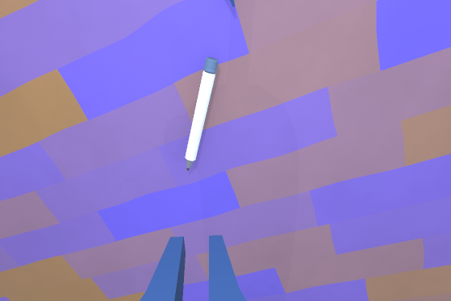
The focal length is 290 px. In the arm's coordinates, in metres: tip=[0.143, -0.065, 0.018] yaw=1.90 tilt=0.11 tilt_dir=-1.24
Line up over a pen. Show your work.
Pen: pixel (201, 109)
Spot straight below the gripper: (215, 154)
Error right in the image ~ -0.009 m
Error up in the image ~ 0.043 m
Image right, in the arm's axes = (cos(yaw), sin(yaw)) = (cos(1.90), sin(1.90)) = (-0.323, 0.946)
Image up, in the arm's axes = (-sin(yaw), cos(yaw)) = (-0.946, -0.323)
Move = error right * image right + error up * image up = -0.009 * (-0.323, 0.946) + 0.043 * (-0.946, -0.323) = (-0.038, -0.022) m
Target = tip + move = (0.143, -0.065) + (-0.038, -0.022) = (0.105, -0.087) m
Distance to move = sqrt((-0.038)**2 + (-0.022)**2) = 0.044 m
Already lined up (within 0.02 m)? 0.044 >= 0.02, so no
